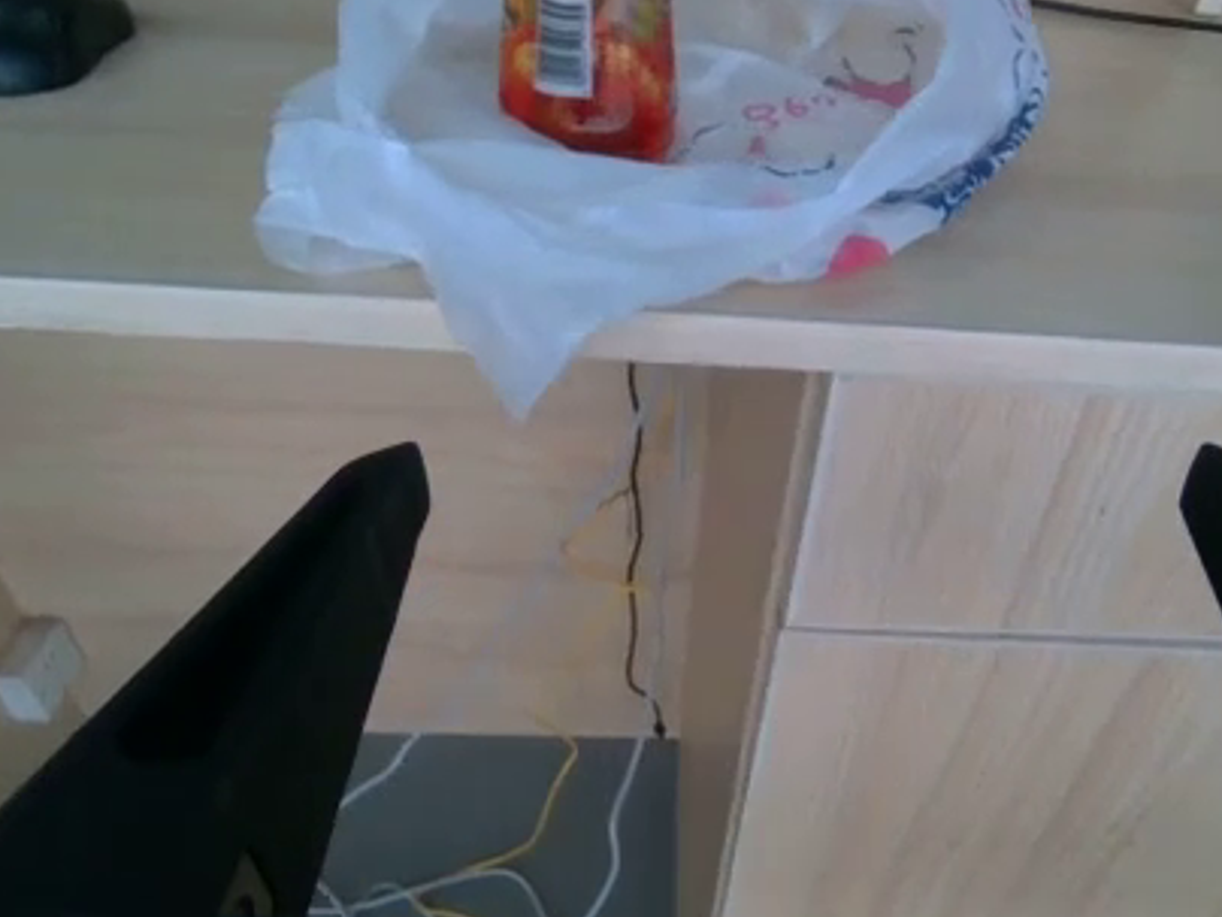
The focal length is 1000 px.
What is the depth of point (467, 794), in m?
1.219
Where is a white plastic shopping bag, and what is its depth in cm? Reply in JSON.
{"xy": [866, 71], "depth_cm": 46.1}
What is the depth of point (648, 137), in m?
0.374
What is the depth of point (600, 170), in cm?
31.0
